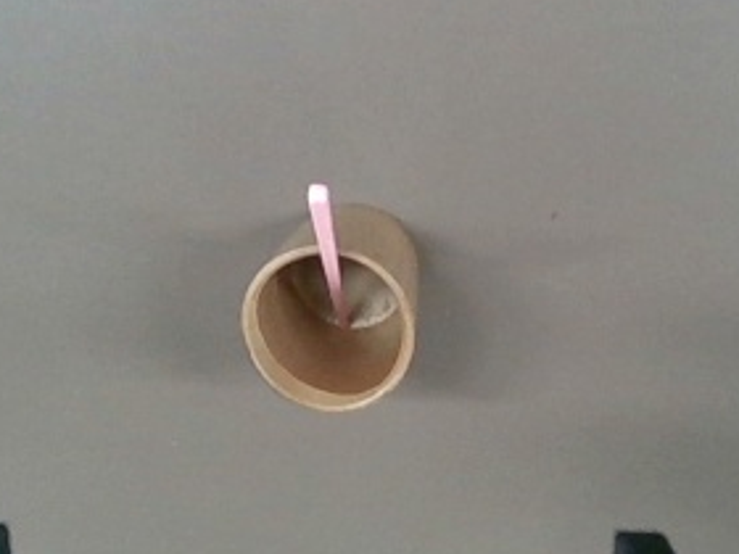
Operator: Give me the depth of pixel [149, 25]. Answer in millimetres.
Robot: Roughly 585 mm
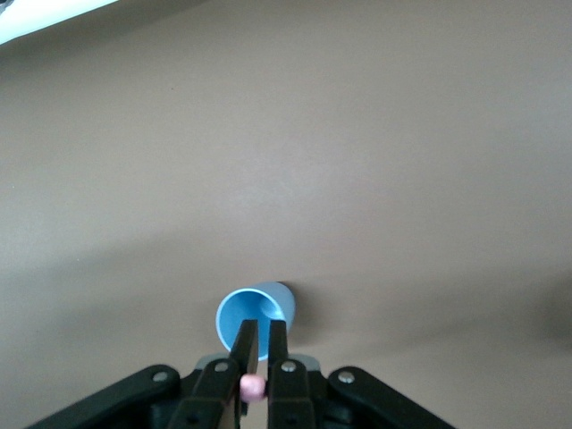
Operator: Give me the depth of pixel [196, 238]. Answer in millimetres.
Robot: Roughly 503 mm
